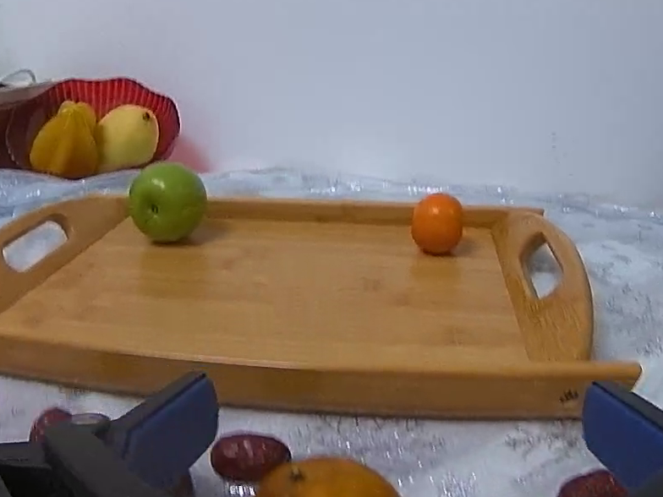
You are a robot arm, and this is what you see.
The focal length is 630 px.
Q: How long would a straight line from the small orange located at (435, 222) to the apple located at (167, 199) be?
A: ~186 millimeters
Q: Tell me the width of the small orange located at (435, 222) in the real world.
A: ~35 millimeters
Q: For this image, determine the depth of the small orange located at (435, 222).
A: ~419 millimeters
